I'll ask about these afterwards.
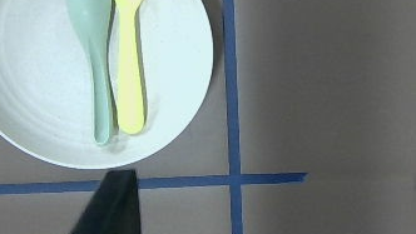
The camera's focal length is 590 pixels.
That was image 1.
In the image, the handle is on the left.
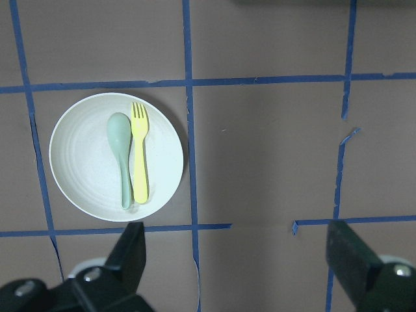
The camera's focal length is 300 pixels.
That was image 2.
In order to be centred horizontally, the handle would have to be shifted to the right.
